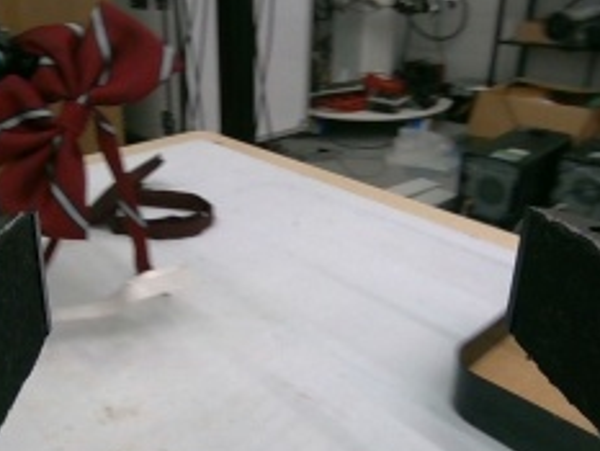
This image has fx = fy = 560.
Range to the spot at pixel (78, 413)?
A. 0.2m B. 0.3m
B
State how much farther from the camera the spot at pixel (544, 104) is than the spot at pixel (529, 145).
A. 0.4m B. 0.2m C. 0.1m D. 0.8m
D
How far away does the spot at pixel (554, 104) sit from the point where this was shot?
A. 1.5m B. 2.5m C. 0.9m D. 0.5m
B
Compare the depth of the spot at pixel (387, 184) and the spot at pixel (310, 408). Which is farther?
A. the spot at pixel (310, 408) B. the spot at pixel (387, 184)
B
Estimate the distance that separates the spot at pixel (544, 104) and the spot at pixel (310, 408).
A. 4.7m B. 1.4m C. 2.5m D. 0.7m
C
